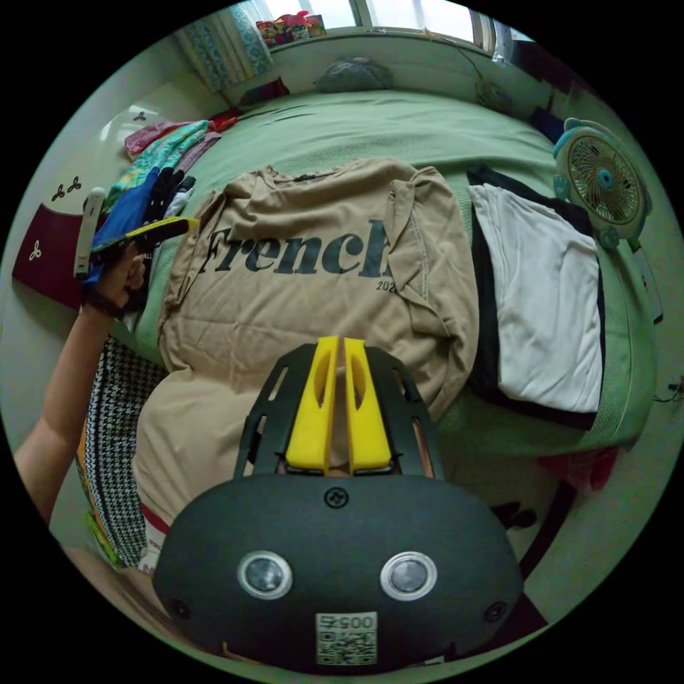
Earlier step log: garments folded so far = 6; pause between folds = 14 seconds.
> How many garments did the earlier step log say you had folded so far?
The log said I had folded 6 garments so far.
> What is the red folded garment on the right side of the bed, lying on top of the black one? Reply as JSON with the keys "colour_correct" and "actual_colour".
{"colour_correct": false, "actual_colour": "white"}
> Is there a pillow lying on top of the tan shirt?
No, there isn't.
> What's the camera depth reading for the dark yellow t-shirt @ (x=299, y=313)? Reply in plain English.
Around 29.1 centimeters.
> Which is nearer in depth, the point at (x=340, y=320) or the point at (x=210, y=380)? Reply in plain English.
The point at (x=340, y=320) is closer.
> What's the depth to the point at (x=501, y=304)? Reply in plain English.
Depth: 21.3 centimeters.
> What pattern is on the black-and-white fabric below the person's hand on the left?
Houndstooth check
